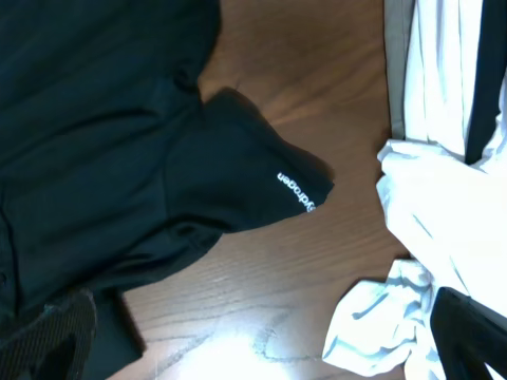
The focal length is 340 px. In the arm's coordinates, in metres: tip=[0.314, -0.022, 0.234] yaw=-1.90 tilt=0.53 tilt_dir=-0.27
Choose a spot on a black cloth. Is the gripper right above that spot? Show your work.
Black cloth: at (97, 174)
Spot straight below the gripper: (271, 248)
Gap right in the picture ≈ -0.178 m
Gap up in the picture ≈ 0.072 m
Picture right, in the arm's axes = (cos(yaw), sin(yaw)) = (cos(-1.90), sin(-1.90)) = (-0.323, -0.946)
Picture up, in the arm's axes = (-sin(yaw), cos(yaw)) = (0.946, -0.323)
Move = gap right × picture right + gap up × picture up = -0.178 × (-0.323, -0.946) + 0.072 × (0.946, -0.323) = (0.126, 0.145) m
Target = tip + move = (0.314, -0.022) + (0.126, 0.145) = (0.440, 0.123) m
Distance to move = √(0.126² + 0.145²) = 0.192 m
Lined up (within 0.02 m)? 0.192 ≥ 0.02, so no
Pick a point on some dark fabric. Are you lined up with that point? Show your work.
Dark fabric: at (489, 86)
Spot straight below the gripper: (271, 248)
Gap right in the picture ≈ 0.199 m
Gap up in the picture ≈ 0.150 m
Picture right, in the arm's axes = (cos(yaw), sin(yaw)) = (cos(-1.90), sin(-1.90)) = (-0.323, -0.946)
Picture up, in the arm's axes = (-sin(yaw), cos(yaw)) = (0.946, -0.323)
Move = gap right × picture right + gap up × picture up = 0.199 × (-0.323, -0.946) + 0.150 × (0.946, -0.323) = (0.078, -0.237) m
Target = tip + move = (0.314, -0.022) + (0.078, -0.237) = (0.392, -0.259) m
Distance to move = √(0.078² + (-0.237)²) = 0.250 m
Lined up (within 0.02 m)? 0.250 ≥ 0.02, so no
